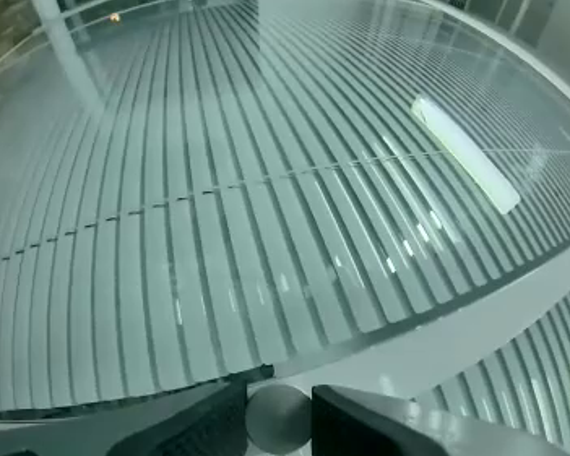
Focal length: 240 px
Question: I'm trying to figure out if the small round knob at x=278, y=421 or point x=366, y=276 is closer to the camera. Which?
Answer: The small round knob at x=278, y=421

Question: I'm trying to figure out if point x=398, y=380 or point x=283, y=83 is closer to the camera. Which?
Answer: Point x=398, y=380

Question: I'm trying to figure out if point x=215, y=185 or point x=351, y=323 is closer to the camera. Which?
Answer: Point x=351, y=323

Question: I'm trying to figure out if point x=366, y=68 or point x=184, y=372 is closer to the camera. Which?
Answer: Point x=184, y=372

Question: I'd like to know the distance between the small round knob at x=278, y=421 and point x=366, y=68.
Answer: 49.1cm

